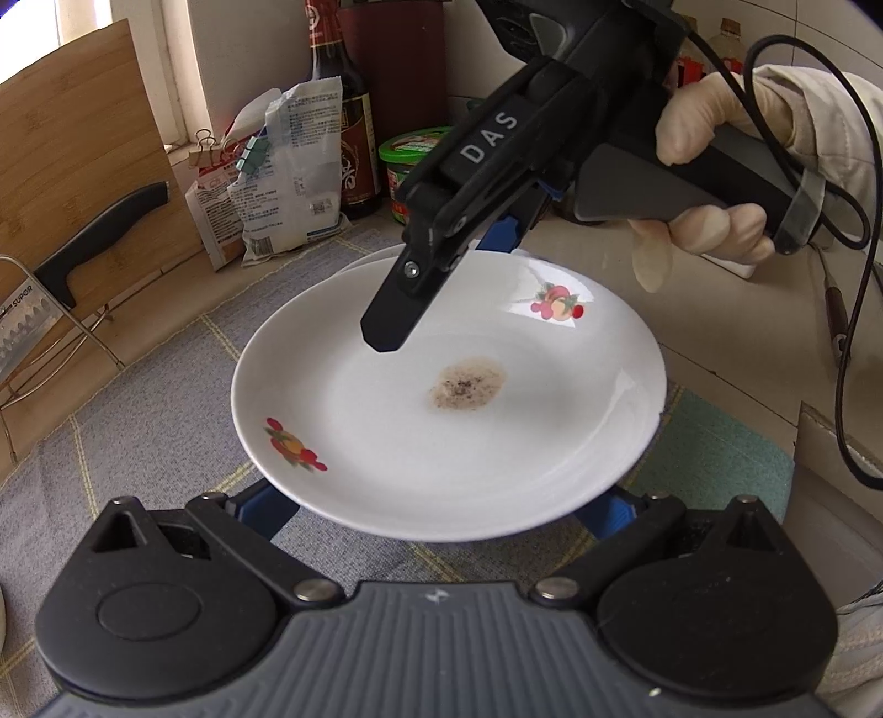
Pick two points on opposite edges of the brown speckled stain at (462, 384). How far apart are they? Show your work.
Actual size ≈ 3.1 cm
Edges: (435, 384), (503, 384)
Apparent size = 503 - 435 = 68 px
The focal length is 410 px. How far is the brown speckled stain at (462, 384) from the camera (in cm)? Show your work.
Distance = focal length × actual size / apparent size = 410 × 3.1 / 68 = 18.7 cm
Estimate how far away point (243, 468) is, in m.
0.209
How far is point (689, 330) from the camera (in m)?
0.270
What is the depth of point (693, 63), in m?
0.308
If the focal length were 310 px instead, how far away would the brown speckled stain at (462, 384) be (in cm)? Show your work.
Distance = focal length × actual size / apparent size = 310 × 3.1 / 68 = 14.1 cm
